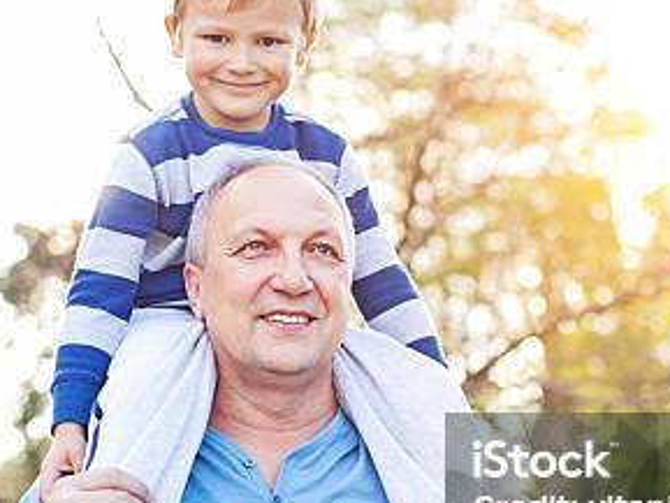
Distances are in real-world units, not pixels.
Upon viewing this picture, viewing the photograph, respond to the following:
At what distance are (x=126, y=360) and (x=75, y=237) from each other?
693cm

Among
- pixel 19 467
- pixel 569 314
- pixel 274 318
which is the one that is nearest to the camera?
pixel 274 318

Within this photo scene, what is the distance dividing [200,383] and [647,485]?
6.40 metres

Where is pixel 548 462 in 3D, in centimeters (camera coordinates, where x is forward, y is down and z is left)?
(449, 58, -59)

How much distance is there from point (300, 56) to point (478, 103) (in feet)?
22.1

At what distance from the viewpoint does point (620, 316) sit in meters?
11.3

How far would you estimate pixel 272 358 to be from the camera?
1.73 meters

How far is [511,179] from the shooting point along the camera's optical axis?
9.48 meters

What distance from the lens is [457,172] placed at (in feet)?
30.1

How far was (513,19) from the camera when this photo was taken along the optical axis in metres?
9.15

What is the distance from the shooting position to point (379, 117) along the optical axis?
889 cm

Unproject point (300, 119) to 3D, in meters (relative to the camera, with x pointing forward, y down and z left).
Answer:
(2.26, -0.18, 0.05)

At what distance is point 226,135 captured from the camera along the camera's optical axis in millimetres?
2171

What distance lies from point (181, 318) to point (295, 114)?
17.0 inches

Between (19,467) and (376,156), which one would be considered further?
(19,467)

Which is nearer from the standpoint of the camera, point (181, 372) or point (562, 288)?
point (181, 372)

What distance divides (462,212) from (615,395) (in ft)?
4.47

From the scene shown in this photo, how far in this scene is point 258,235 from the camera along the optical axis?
175cm

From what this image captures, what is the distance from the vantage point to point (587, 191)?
10.1 metres

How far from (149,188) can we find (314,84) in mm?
6870

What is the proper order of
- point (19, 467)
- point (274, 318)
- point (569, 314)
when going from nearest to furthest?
point (274, 318), point (569, 314), point (19, 467)

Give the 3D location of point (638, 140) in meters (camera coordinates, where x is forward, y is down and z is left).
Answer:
(9.84, -0.67, -1.82)

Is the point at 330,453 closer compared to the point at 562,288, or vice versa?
the point at 330,453
